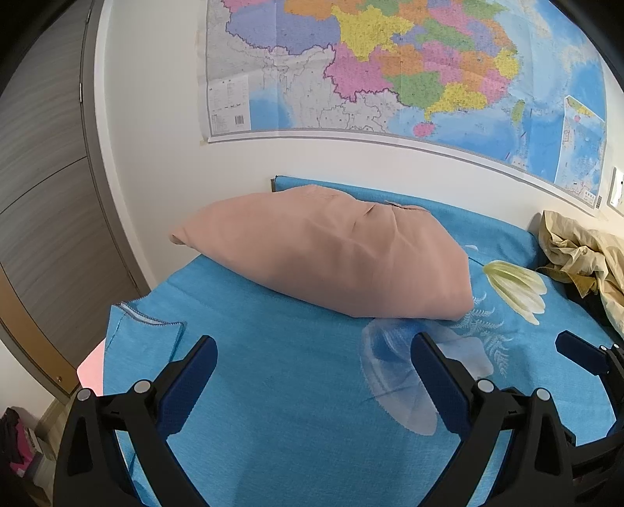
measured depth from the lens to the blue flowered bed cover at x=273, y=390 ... 18.7 cm
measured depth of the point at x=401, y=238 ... 26.5 cm
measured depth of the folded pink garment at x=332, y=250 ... 27.6 cm
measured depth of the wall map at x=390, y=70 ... 29.9 cm
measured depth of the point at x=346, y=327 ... 24.3 cm
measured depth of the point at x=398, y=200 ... 42.4 cm
